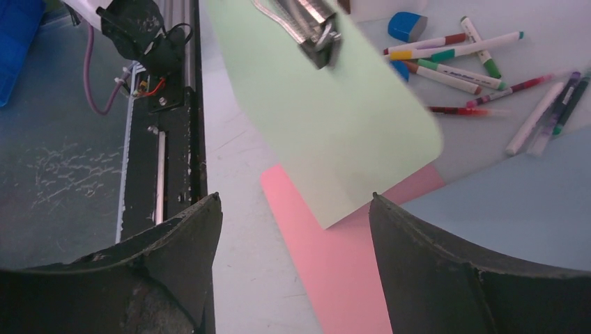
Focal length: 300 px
nearer to lens (the spot at pixel (106, 62) / the spot at pixel (171, 236))	the spot at pixel (171, 236)
closest between the spot at pixel (452, 91) and the spot at pixel (203, 33)	the spot at pixel (452, 91)
distance camera to the spot at pixel (524, 241)	0.336 metres
Euclidean the spot at pixel (548, 121)–the spot at pixel (274, 222)	0.380 metres
direct distance the spot at pixel (203, 33)–the spot at pixel (171, 236)	0.614 metres
